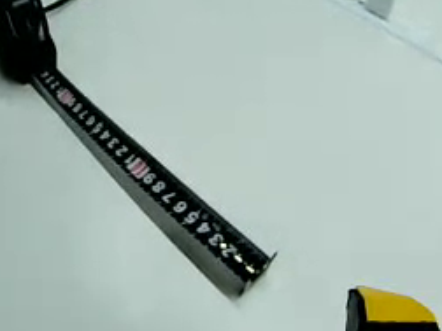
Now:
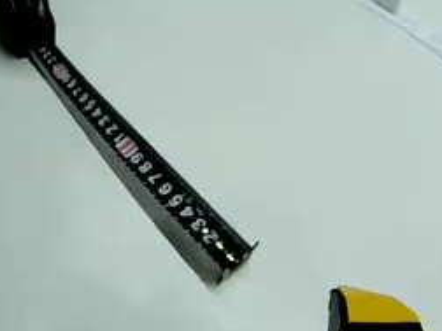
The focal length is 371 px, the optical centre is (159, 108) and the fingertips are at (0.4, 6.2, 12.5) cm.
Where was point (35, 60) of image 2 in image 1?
[38, 85]
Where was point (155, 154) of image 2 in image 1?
[168, 174]
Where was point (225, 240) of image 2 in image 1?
[243, 253]
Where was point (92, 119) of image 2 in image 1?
[100, 142]
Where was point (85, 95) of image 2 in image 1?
[91, 118]
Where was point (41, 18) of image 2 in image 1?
[41, 43]
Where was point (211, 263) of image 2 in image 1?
[231, 276]
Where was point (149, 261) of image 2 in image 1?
[165, 275]
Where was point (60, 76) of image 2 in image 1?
[65, 100]
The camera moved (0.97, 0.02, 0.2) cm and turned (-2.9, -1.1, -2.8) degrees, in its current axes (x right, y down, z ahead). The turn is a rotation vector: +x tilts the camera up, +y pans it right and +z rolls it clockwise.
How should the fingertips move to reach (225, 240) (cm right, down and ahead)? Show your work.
In image 1: (243, 253)
Lens distortion: too large to triangulate
Depth: about 18.4 cm
Right of the camera: about 3.4 cm
Down from the camera: about 7.0 cm
Offset = (right, down, depth) - fingertips = (3.4, 7.0, 18.4) - (0.4, 6.2, 12.5) = (3.0, 0.8, 5.9) cm
Would closing now pinch that exact spot? no
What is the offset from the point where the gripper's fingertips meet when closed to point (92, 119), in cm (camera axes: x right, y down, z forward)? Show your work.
In image 1: (100, 142)
Lens distortion: too large to triangulate
Depth: about 25.4 cm
Right of the camera = (x - centre x) * depth / focal length = (92 - 159) * 25.4 / 371 = -4.6 cm
Down from the camera = (y - centre y) * depth / focal length = (119 - 108) * 25.4 / 371 = 0.8 cm
Offset = (right, down, depth) - fingertips = (-4.6, 0.8, 25.4) - (0.4, 6.2, 12.5) = (-5.0, -5.4, 12.9) cm
Would closing now pinch that exact spot? no
